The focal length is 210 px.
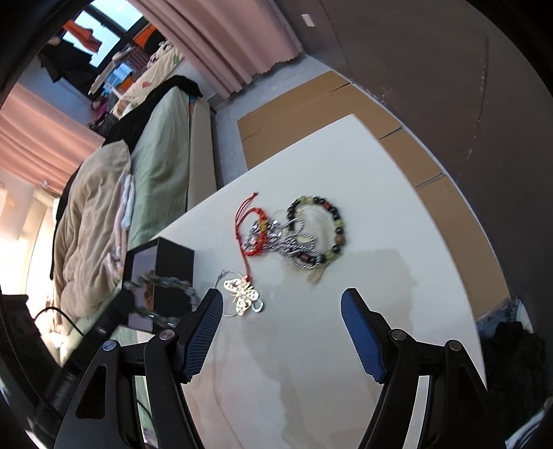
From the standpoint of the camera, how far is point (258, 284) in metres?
0.209

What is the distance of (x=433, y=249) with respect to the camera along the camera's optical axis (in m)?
0.137

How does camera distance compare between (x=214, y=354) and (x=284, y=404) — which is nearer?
(x=284, y=404)

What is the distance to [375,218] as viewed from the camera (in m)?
0.172

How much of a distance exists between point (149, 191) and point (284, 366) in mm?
525

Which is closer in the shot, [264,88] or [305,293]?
[305,293]

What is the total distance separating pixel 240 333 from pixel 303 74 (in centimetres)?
143.1

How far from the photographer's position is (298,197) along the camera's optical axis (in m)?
0.218

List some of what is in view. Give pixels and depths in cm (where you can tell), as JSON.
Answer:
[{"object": "butterfly pendant", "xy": [244, 295], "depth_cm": 21.2}, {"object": "green-and-black bead bracelet", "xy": [325, 228]}, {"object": "black box", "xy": [173, 266], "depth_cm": 23.1}, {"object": "red cord bracelet", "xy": [254, 225]}]

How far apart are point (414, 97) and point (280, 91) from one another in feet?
2.892

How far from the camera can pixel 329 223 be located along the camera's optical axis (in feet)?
0.618

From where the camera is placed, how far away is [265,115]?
3.436 feet

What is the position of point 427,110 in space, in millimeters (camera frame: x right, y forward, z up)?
(446, 442, 387)

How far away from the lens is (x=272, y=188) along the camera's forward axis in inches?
9.43

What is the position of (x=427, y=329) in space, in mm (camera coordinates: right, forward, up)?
(111, 121, -69)

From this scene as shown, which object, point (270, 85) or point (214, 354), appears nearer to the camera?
point (214, 354)

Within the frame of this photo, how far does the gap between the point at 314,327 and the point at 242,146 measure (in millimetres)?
1051

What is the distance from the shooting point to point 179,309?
0.729ft
